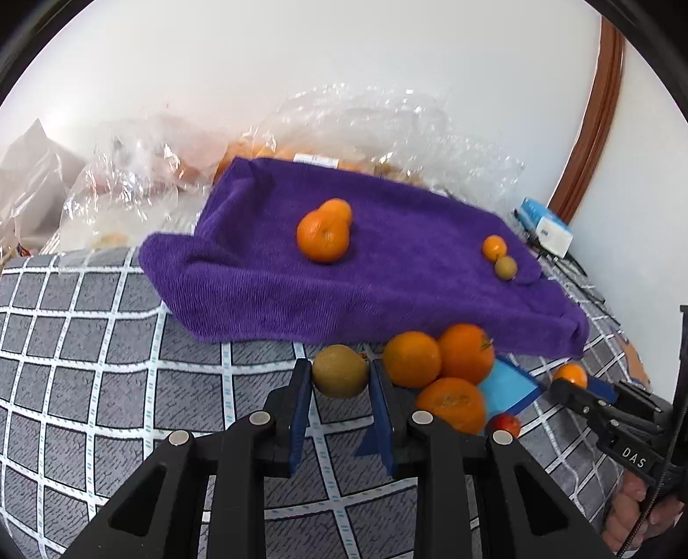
camera-to-brown-green fruit at (340, 371) distance ... 107 millimeters.
the spot at pixel (139, 382) range from camera ... 106 millimeters.
range the brown-green fruit at (340, 371) to the spot at pixel (212, 410) ... 69 millimeters.
